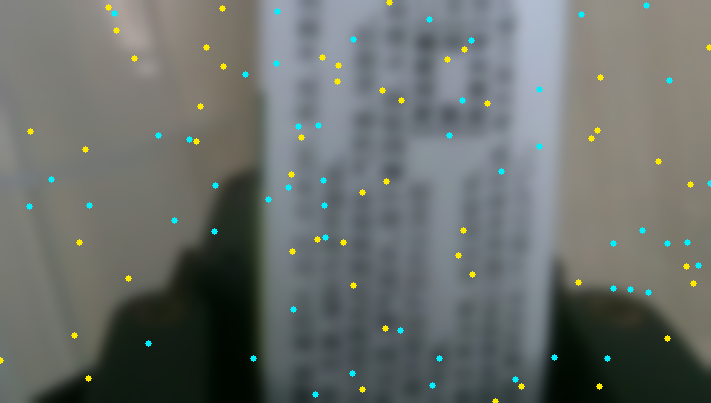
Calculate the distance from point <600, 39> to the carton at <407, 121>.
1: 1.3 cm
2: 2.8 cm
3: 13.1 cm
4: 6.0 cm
3
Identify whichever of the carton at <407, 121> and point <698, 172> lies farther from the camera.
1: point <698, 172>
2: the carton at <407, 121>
1
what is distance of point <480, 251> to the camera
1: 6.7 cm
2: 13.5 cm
1
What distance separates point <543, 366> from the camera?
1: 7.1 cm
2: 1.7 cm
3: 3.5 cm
1
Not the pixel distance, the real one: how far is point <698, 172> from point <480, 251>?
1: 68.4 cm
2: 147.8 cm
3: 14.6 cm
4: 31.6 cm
3
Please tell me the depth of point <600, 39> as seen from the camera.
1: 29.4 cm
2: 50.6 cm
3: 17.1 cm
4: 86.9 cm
3
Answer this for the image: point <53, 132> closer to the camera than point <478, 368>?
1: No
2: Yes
1
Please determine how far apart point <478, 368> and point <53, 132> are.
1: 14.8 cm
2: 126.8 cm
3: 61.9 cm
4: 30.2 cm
1
